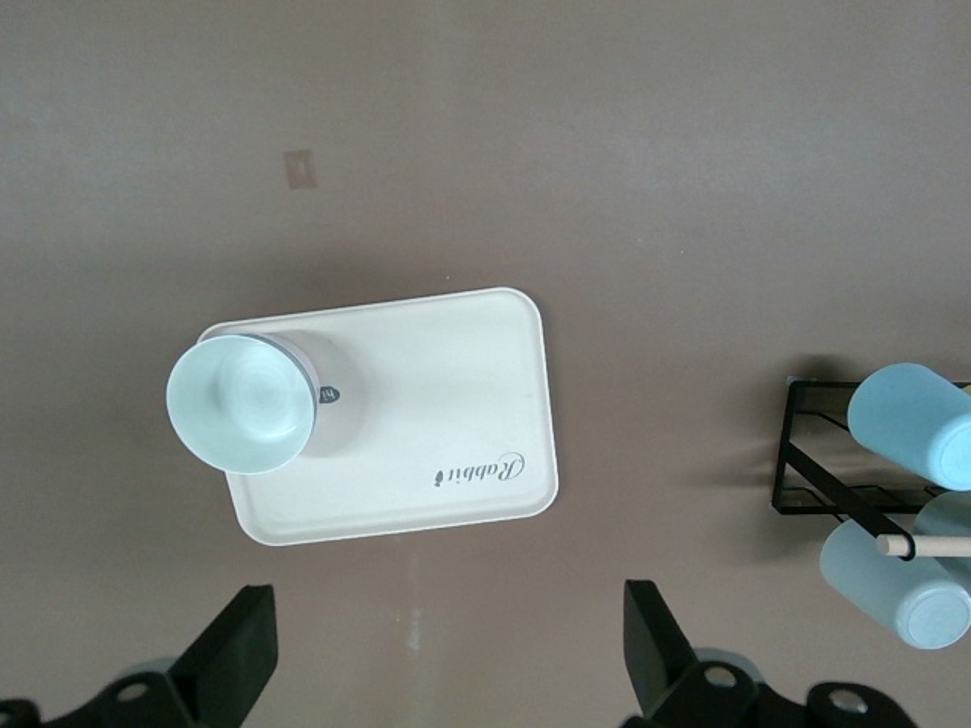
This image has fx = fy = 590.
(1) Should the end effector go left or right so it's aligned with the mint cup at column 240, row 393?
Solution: Left.
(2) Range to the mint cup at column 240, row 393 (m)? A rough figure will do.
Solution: Estimated at 0.52 m.
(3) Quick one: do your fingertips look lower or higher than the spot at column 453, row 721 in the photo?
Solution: The fingertips are higher in the photo.
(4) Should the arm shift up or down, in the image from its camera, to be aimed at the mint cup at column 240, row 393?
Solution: Head up to aim at the mint cup at column 240, row 393.
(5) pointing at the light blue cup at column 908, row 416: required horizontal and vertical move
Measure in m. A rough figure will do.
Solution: Go 0.30 m right and 0.01 m up.
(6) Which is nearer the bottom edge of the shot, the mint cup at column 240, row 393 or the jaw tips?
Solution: The jaw tips are closer to the bottom edge than the mint cup at column 240, row 393.
